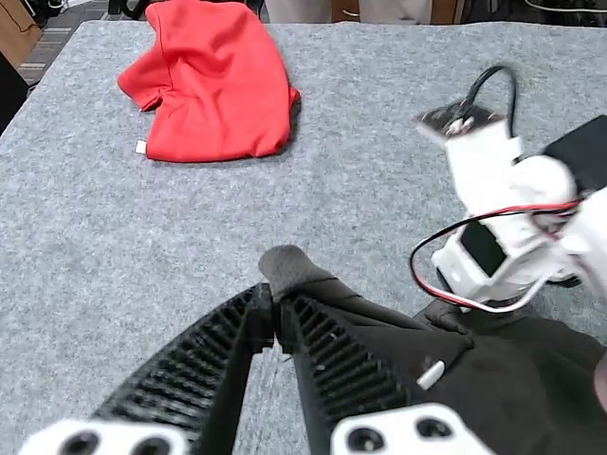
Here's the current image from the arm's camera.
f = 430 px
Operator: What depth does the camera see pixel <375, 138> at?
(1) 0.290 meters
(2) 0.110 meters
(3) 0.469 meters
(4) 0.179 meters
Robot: 3
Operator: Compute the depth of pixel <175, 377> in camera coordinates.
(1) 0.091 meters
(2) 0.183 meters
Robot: 1
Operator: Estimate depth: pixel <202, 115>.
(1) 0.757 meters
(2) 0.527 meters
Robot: 2
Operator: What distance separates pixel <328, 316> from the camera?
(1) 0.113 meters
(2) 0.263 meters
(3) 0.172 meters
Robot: 1
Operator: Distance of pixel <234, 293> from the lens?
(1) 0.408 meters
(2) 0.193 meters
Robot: 1
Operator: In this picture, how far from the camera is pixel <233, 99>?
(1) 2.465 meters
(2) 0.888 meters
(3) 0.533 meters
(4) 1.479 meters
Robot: 3
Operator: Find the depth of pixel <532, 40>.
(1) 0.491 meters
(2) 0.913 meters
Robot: 1
